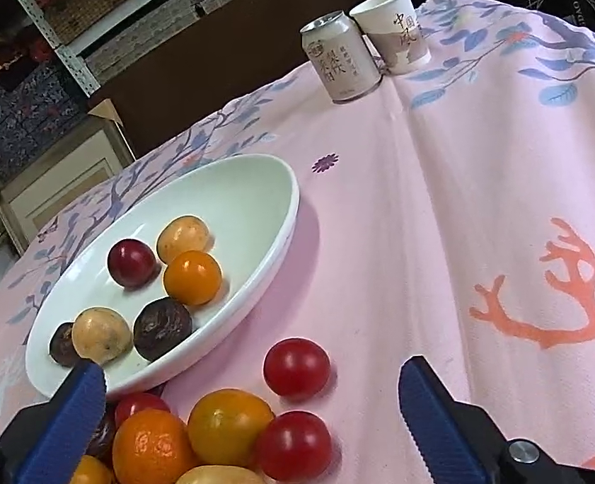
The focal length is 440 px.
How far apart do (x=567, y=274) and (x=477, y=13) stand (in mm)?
421

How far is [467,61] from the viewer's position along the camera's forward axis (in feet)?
1.222

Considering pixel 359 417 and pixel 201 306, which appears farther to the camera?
pixel 201 306

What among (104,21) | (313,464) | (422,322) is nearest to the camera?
(313,464)

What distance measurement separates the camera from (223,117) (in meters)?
0.621

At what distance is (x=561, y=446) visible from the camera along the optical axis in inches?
4.72

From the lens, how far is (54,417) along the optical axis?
0.261ft

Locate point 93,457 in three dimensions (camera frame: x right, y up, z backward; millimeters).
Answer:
(-109, -118, -197)

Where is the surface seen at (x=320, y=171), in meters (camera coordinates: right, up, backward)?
(0.020, 0.059, -0.366)

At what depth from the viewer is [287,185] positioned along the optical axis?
30.2cm

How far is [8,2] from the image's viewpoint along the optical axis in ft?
3.902

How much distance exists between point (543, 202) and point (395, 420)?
134mm

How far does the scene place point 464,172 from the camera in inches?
10.07

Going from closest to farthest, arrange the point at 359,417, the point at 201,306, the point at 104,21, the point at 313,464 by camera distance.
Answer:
the point at 313,464
the point at 359,417
the point at 201,306
the point at 104,21

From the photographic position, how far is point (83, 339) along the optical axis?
264mm

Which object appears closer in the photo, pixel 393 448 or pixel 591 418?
pixel 591 418

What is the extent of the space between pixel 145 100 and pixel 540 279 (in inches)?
49.45

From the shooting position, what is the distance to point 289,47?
1126 millimetres

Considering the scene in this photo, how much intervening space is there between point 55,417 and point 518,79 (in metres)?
0.346

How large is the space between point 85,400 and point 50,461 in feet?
0.077

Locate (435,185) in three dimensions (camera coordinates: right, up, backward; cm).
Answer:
(8.7, 3.6, -26.5)

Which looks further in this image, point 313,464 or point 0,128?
point 0,128

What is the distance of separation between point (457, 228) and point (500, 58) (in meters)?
0.209
